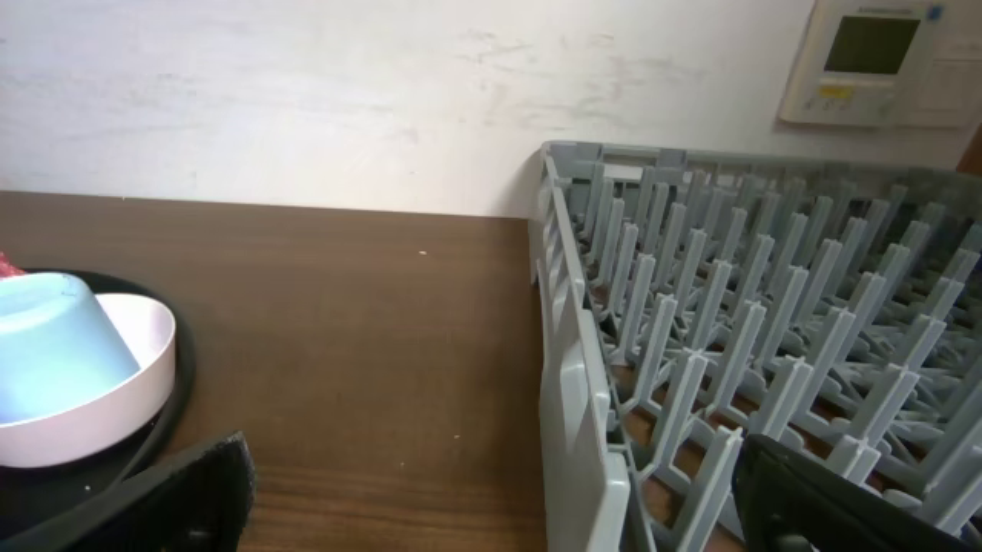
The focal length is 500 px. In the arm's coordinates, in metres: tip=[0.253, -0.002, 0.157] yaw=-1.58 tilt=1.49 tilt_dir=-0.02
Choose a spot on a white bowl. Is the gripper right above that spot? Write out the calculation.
White bowl: pixel (52, 439)
Going straight down, the gripper lands: below the picture
Gap right in the picture: about -0.222 m
Gap up in the picture: about 0.117 m
Picture right, in the arm's axes = (cos(yaw), sin(yaw)) = (cos(-1.58), sin(-1.58)) = (-0.009, -1.000)
Picture up, in the arm's axes = (-sin(yaw), cos(yaw)) = (1.000, -0.009)
Move = gap right * picture right + gap up * picture up = -0.222 * (-0.009, -1.000) + 0.117 * (1.000, -0.009) = (0.119, 0.221) m
Goal = tip + move = (0.253, -0.002) + (0.119, 0.221) = (0.372, 0.219) m
Distance to move = sqrt(0.119^2 + 0.221^2) = 0.251 m
Lined up (within 0.02 m)? 0.251 >= 0.02, so no
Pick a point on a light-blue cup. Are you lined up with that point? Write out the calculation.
Light-blue cup: pixel (66, 358)
Going straight down, the gripper lands: below the picture
Gap right in the picture: about -0.221 m
Gap up in the picture: about 0.142 m
Picture right, in the arm's axes = (cos(yaw), sin(yaw)) = (cos(-1.58), sin(-1.58)) = (-0.009, -1.000)
Picture up, in the arm's axes = (-sin(yaw), cos(yaw)) = (1.000, -0.009)
Move = gap right * picture right + gap up * picture up = -0.221 * (-0.009, -1.000) + 0.142 * (1.000, -0.009) = (0.144, 0.220) m
Goal = tip + move = (0.253, -0.002) + (0.144, 0.220) = (0.397, 0.218) m
Distance to move = sqrt(0.144^2 + 0.220^2) = 0.263 m
Lined up (within 0.02 m)? 0.263 >= 0.02, so no
